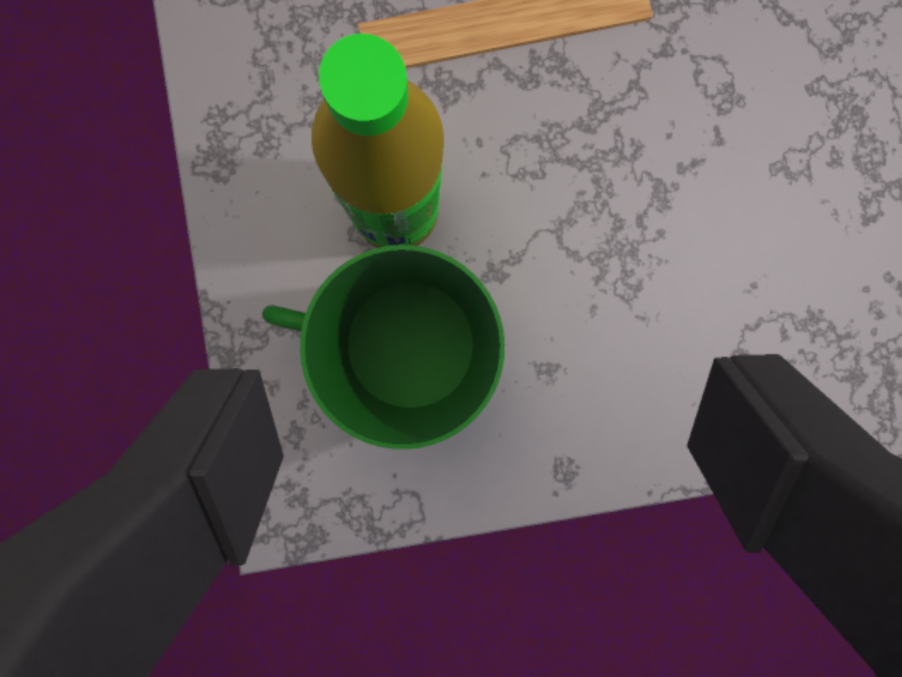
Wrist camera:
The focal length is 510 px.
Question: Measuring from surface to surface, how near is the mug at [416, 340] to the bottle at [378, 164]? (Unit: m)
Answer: 0.016

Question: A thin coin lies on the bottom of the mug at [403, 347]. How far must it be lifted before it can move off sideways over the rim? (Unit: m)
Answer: 0.106

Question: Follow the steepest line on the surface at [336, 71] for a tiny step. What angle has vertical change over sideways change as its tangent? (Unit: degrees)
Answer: 0

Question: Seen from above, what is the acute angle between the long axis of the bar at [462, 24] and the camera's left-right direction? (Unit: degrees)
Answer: 13

